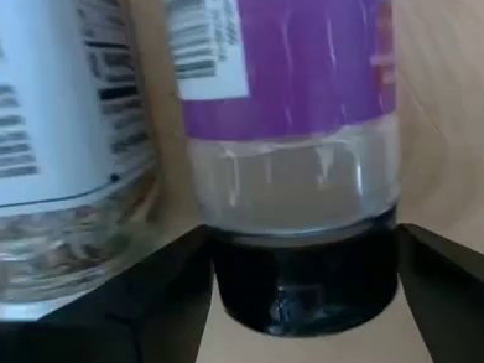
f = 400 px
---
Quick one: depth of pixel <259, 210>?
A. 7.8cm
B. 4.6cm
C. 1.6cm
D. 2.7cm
A.
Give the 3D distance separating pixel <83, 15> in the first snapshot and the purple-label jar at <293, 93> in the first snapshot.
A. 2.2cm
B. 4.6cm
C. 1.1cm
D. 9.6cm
B.
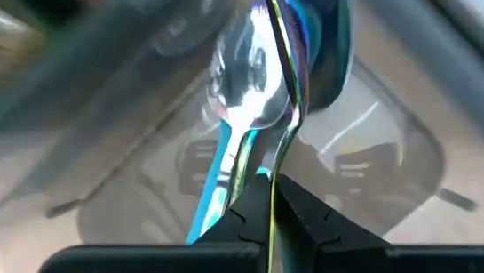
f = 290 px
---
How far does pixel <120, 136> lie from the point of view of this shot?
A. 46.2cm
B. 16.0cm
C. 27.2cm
B.
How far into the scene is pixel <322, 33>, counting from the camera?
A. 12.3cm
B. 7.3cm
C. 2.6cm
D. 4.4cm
A.
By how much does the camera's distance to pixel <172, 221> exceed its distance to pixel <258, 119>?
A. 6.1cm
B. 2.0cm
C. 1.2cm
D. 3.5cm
D.
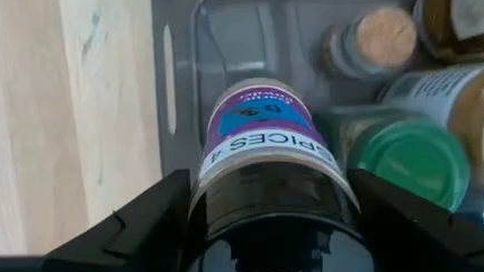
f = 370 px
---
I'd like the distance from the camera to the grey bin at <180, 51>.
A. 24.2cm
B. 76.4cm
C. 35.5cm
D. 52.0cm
A.
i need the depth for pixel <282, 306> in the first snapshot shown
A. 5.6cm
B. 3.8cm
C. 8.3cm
C.
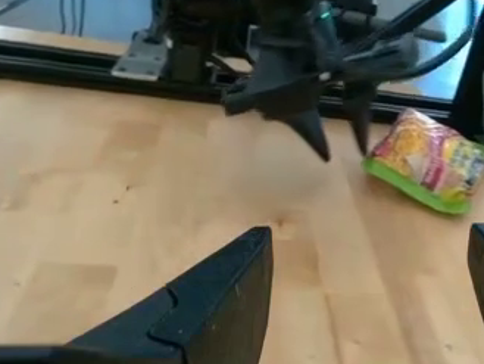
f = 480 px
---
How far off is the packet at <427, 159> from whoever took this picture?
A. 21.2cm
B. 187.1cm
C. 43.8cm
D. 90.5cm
C.
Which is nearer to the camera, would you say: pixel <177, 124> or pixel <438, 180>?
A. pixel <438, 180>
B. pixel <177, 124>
A.
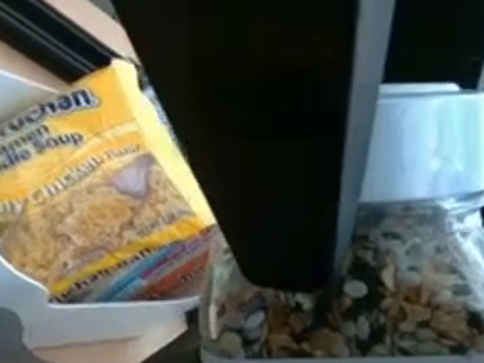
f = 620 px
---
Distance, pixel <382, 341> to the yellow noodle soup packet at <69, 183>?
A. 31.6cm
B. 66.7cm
A.
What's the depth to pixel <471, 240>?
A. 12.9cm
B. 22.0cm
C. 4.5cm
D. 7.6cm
D.
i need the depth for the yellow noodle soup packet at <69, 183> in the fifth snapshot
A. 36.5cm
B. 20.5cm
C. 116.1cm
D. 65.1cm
A.
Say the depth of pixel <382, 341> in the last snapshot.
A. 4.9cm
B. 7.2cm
B.
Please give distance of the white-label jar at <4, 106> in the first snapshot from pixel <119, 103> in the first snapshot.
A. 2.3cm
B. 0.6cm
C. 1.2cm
A.
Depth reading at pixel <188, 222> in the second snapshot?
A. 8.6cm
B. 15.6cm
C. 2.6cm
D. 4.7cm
B.
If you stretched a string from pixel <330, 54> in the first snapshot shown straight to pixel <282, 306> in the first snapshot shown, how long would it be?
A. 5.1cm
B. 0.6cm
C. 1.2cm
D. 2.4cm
A.
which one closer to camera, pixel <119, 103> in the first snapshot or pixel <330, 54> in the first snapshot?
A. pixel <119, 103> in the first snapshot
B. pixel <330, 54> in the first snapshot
B.
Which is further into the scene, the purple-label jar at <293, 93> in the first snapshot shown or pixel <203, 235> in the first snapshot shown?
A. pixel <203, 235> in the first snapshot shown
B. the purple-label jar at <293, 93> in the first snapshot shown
A.
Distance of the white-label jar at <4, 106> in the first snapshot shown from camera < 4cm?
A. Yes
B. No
B.
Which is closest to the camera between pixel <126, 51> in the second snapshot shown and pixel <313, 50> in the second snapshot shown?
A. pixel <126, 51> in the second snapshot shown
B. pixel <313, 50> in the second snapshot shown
B.
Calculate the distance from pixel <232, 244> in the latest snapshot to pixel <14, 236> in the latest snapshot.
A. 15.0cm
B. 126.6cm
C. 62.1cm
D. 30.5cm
D.
